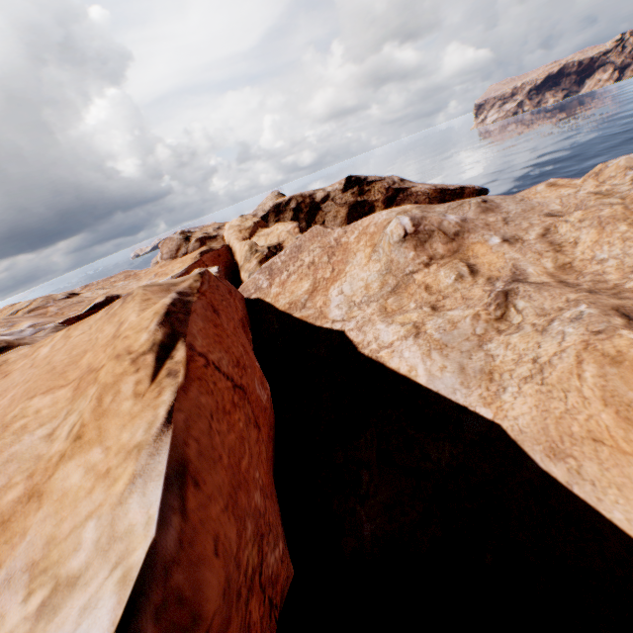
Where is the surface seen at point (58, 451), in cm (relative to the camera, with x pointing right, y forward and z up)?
(-349, 429, -183)

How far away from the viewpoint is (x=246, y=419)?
6.29 metres

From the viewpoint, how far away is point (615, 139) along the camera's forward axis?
51031mm

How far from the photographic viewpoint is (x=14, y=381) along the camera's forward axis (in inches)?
253

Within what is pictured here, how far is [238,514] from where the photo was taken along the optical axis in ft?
13.7

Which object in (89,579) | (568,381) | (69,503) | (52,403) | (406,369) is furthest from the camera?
(406,369)

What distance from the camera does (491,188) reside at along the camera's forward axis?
51406mm

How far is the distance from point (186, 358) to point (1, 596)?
3069mm

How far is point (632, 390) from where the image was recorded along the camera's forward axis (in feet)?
29.1

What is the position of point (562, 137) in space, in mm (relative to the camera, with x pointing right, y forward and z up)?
(51787, 66688, 37616)

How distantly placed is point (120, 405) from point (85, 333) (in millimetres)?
3656

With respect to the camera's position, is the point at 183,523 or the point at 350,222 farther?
the point at 350,222

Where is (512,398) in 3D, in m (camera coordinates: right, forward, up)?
(6.71, 10.82, -2.79)

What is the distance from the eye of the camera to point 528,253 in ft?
51.8

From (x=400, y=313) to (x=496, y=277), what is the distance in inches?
194

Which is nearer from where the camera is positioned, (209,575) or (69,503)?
(209,575)

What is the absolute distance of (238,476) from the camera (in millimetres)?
4801

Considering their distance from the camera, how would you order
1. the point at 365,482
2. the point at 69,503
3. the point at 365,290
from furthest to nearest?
the point at 365,290, the point at 365,482, the point at 69,503

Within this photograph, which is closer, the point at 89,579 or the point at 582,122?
the point at 89,579

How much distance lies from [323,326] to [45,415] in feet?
51.5

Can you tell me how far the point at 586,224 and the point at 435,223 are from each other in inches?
273

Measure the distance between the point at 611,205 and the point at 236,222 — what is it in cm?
3909

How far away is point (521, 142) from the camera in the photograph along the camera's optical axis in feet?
257
